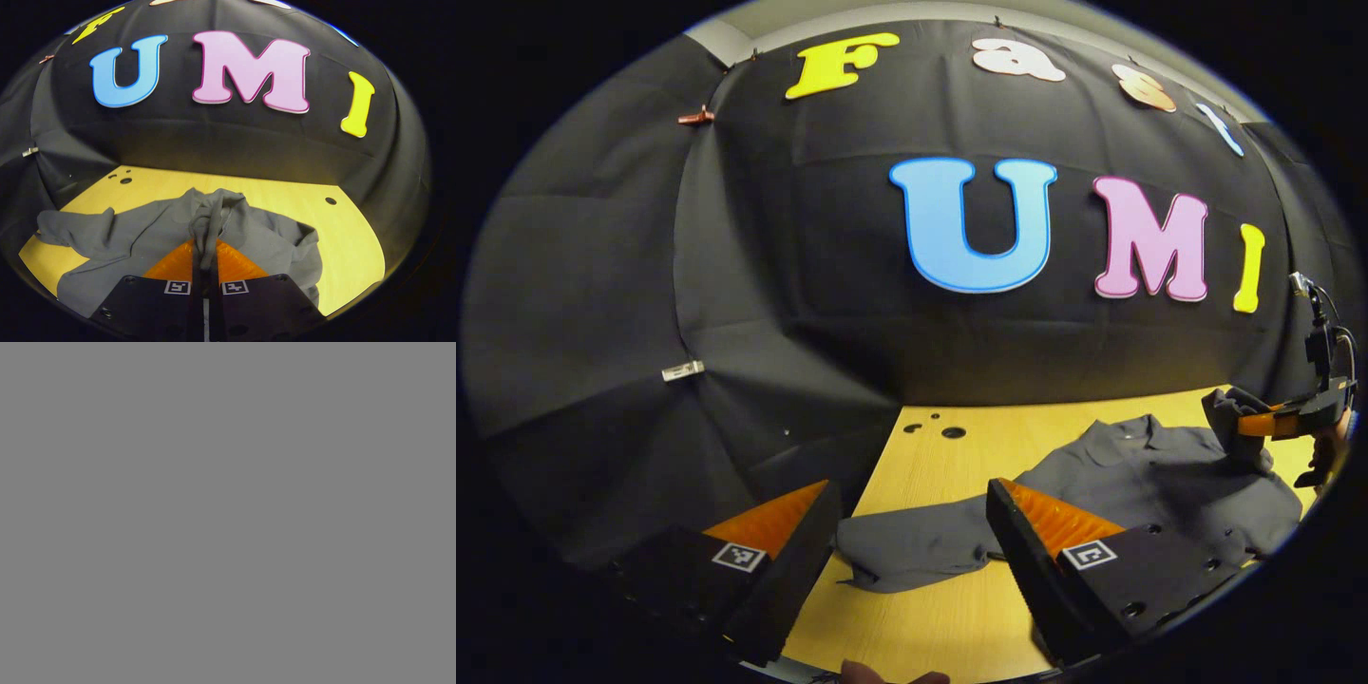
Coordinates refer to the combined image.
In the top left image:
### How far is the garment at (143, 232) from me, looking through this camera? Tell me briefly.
Its depth is about 0.301m.

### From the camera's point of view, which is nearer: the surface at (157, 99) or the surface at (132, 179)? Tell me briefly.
It's the surface at (157, 99).

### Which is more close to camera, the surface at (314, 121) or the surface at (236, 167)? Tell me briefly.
The surface at (314, 121) is the nearer one.

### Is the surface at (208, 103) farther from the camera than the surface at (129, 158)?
No

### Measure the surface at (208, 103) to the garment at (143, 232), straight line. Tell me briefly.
Just about 0.447m.

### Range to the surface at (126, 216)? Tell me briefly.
Around 0.339m.

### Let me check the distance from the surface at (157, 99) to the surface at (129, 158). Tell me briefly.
Estimated: 0.333m.

